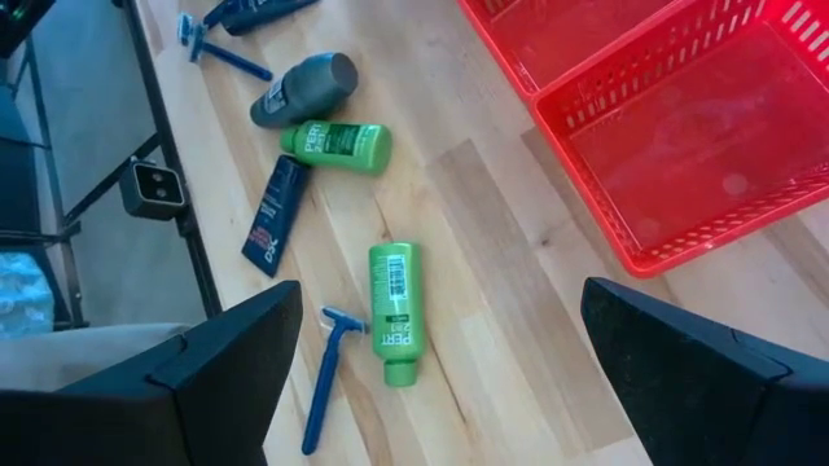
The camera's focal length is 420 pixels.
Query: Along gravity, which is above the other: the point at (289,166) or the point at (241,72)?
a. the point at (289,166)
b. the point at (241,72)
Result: a
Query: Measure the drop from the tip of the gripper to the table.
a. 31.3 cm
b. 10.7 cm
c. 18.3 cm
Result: c
